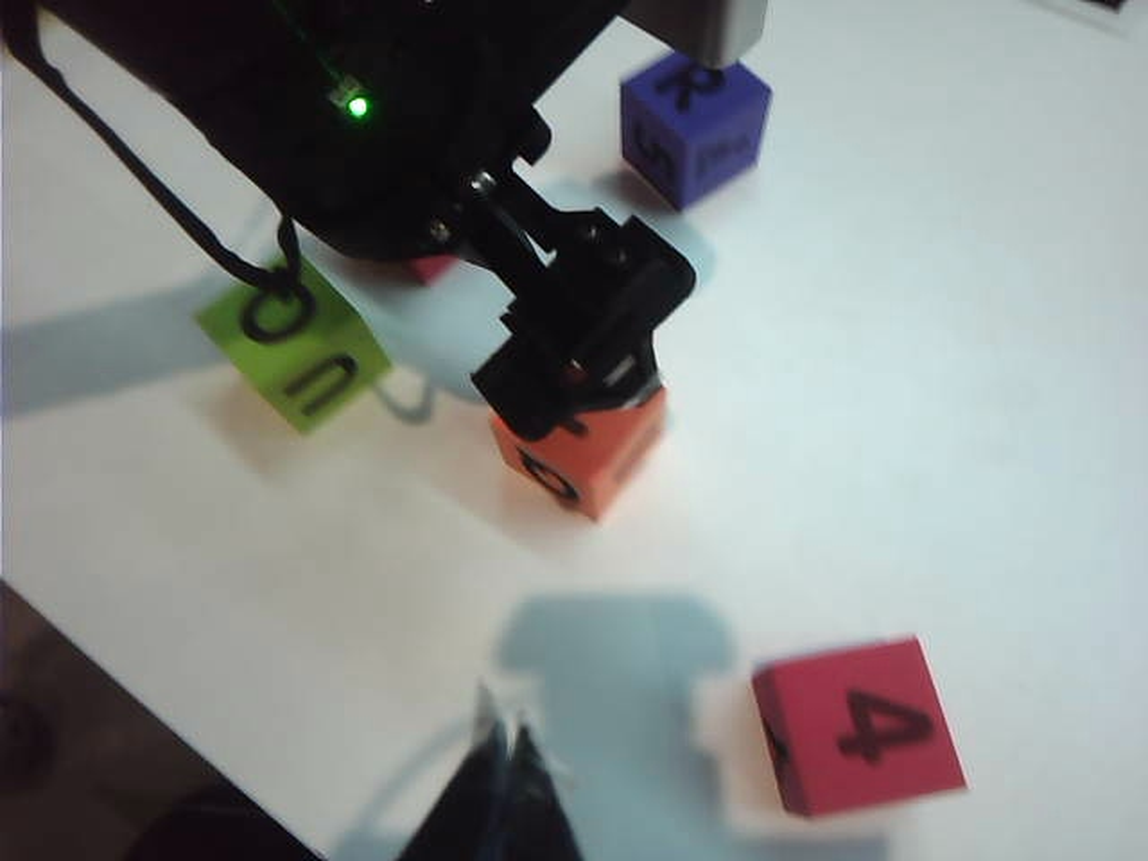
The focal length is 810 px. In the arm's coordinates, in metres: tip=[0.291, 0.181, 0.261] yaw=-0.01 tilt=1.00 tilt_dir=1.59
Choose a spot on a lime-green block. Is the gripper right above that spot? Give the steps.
Lime-green block: pixel (313, 368)
Going straight down, the gripper lands at: (594, 800)
Error right in the picture ≈ -0.119 m
Error up in the picture ≈ 0.161 m
Picture right, in the arm's axes = (cos(yaw), sin(yaw)) = (cos(-0.01), sin(-0.01)) = (1.000, -0.010)
Picture up, in the arm's axes = (-sin(yaw), cos(yaw)) = (0.010, 1.000)
Move = error right × picture right + error up × picture up = -0.119 × (1.000, -0.010) + 0.161 × (0.010, 1.000) = (-0.117, 0.162) m
New position = tip + move = (0.291, 0.181) + (-0.117, 0.162) = (0.174, 0.343) m
Distance to move = √((-0.117)² + 0.162²) = 0.200 m
Lined up (within 0.02 m)? 0.200 ≥ 0.02, so no
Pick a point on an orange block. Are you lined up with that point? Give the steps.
Orange block: pixel (583, 467)
Going straight down, the gripper lands at: (594, 800)
Error right in the picture ≈ -0.003 m
Error up in the picture ≈ 0.112 m
Picture right, in the arm's axes = (cos(yaw), sin(yaw)) = (cos(-0.01), sin(-0.01)) = (1.000, -0.010)
Picture up, in the arm's axes = (-sin(yaw), cos(yaw)) = (0.010, 1.000)
Move = error right × picture right + error up × picture up = -0.003 × (1.000, -0.010) + 0.112 × (0.010, 1.000) = (-0.002, 0.112) m
New position = tip + move = (0.291, 0.181) + (-0.002, 0.112) = (0.289, 0.293) m
Distance to move = √((-0.002)² + 0.112²) = 0.112 m
Lined up (within 0.02 m)? 0.112 ≥ 0.02, so no
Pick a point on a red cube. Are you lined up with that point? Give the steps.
Red cube: pixel (858, 736)
Going straight down, the gripper lands at: (594, 800)
Error right in the picture ≈ 0.088 m
Error up in the picture ≈ 0.020 m
Picture right, in the arm's axes = (cos(yaw), sin(yaw)) = (cos(-0.01), sin(-0.01)) = (1.000, -0.010)
Picture up, in the arm's axes = (-sin(yaw), cos(yaw)) = (0.010, 1.000)
Move = error right × picture right + error up × picture up = 0.088 × (1.000, -0.010) + 0.020 × (0.010, 1.000) = (0.088, 0.019) m
New position = tip + move = (0.291, 0.181) + (0.088, 0.019) = (0.379, 0.200) m
Distance to move = √(0.088² + 0.019²) = 0.090 m
Lined up (within 0.02 m)? 0.090 ≥ 0.02, so no
